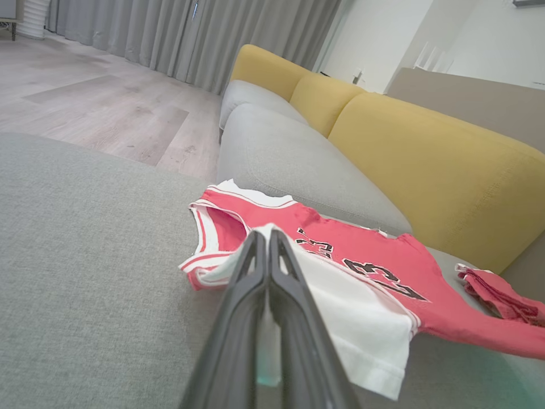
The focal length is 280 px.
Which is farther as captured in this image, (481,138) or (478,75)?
(478,75)

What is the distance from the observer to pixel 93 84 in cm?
191.7

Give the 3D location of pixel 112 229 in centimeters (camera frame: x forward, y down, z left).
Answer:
(27.2, 2.5, 16.1)

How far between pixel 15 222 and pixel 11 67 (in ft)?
6.788

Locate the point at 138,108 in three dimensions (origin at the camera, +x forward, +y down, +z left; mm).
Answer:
(1835, -637, 889)

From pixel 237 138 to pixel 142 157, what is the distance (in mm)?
526

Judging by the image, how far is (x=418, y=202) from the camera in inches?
36.15

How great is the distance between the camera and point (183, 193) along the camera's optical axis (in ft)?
1.295

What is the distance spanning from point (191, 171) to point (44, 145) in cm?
97.3

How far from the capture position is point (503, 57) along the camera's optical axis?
1426 millimetres

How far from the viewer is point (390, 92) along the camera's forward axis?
6.050 ft

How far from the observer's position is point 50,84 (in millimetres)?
1600

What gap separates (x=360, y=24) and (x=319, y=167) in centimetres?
235.8

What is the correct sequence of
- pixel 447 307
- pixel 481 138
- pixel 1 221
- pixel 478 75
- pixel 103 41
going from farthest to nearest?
pixel 103 41, pixel 478 75, pixel 481 138, pixel 447 307, pixel 1 221

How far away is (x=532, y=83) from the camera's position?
4.101 feet

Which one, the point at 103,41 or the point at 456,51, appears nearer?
the point at 456,51

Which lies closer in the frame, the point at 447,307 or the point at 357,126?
the point at 447,307

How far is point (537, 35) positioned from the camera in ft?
4.226

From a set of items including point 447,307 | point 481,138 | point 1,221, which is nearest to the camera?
point 1,221

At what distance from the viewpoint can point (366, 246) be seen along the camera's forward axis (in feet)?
1.497

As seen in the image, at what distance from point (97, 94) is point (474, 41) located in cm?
233.0

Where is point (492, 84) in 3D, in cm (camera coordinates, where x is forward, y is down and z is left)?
(116.5, -50.2, -91.6)

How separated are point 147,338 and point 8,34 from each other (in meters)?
3.258
